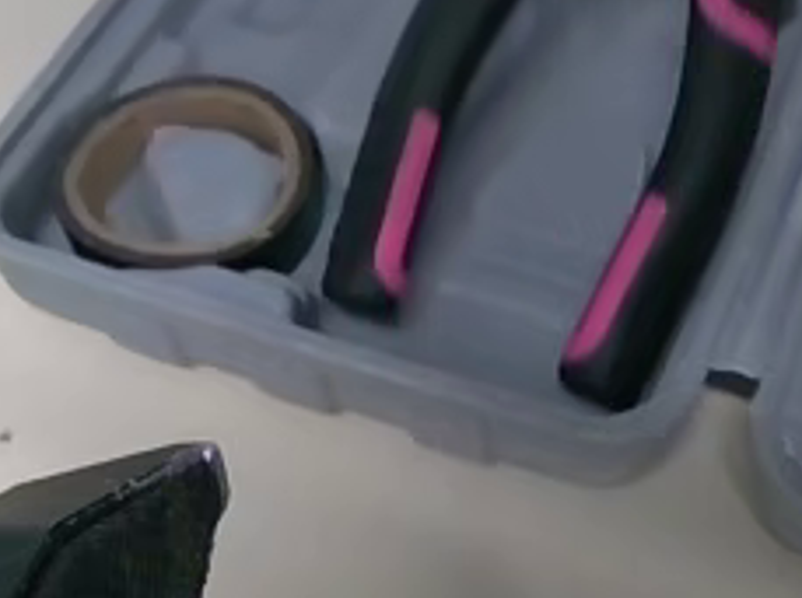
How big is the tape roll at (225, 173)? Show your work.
True size: about 4.1 cm
Edges: (64, 173), (320, 173)
Size in the image = 320 - 64 = 256 px
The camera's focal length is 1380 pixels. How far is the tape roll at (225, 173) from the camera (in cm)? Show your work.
Depth = focal length * true size / size in the image = 1380 * 4.1 / 256 = 22.1 cm
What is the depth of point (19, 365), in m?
0.215
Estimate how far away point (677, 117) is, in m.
0.208
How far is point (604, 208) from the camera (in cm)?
22.8
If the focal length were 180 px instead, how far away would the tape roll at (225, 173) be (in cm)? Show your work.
Depth = focal length * true size / size in the image = 180 * 4.1 / 256 = 2.9 cm
